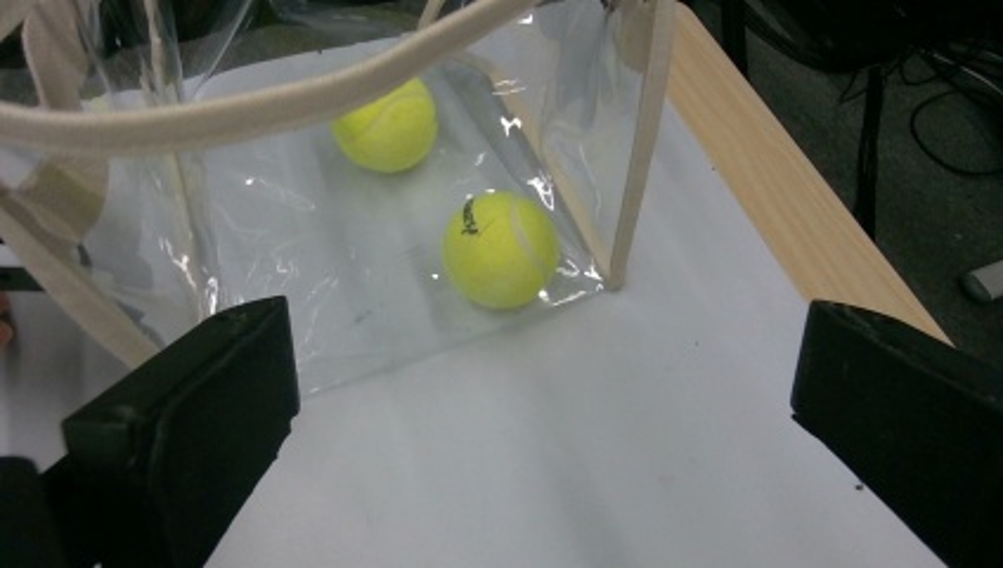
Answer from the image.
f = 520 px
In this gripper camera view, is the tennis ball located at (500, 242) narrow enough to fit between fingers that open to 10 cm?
yes
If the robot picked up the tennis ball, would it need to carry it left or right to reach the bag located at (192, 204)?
left
